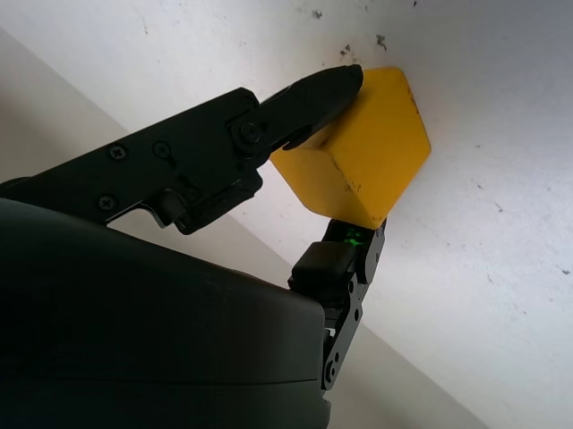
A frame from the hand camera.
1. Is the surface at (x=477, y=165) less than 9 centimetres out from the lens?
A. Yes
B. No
B.
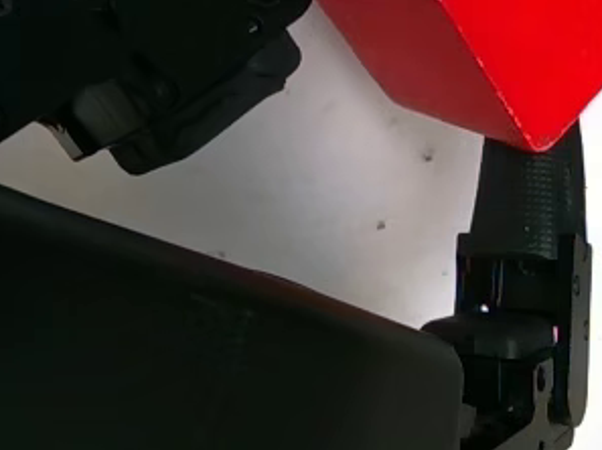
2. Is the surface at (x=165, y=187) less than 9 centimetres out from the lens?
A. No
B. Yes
A.
